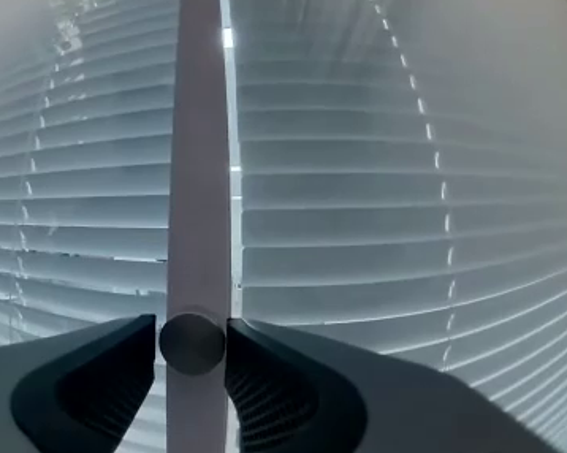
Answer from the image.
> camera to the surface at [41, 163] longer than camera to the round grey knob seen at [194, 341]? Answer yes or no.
Yes
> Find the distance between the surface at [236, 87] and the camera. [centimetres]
The camera is 16.7 cm from the surface at [236, 87].
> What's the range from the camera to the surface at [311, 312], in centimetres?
Roughly 15.9 cm.
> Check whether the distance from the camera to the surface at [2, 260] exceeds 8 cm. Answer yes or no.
Yes
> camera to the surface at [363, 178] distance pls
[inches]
I'd estimate 6.8 in.
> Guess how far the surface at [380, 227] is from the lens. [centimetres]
Roughly 17.1 cm from the viewpoint.
